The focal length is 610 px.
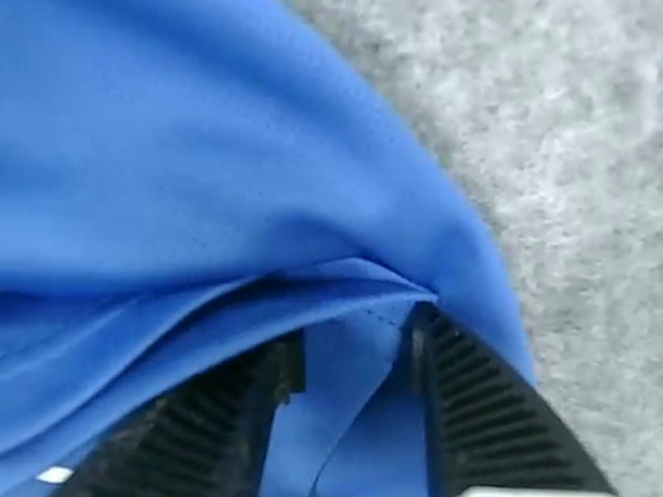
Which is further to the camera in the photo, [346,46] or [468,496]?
[346,46]

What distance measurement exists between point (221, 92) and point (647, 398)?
11.0 centimetres

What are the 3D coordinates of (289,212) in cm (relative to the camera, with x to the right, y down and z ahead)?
(-0.8, -0.7, 11.5)

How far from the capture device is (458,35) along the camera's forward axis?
10.1 cm

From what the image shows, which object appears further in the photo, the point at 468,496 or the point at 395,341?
the point at 395,341

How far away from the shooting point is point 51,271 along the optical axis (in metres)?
0.116

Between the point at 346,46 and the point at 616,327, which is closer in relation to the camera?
the point at 346,46

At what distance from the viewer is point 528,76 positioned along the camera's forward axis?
4.10 inches

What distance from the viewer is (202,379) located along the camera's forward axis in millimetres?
107

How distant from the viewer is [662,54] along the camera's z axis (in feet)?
0.333

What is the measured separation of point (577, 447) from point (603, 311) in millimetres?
45

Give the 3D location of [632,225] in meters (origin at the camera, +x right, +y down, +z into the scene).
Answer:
(0.058, -0.004, 0.116)

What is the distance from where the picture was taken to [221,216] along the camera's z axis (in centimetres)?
11.5

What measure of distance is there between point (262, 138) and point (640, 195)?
7.1cm

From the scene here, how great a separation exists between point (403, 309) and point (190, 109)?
5.7 centimetres

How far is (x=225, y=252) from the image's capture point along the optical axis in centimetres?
11.7

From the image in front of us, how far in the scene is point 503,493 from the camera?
0.080 meters

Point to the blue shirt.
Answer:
(146, 139)
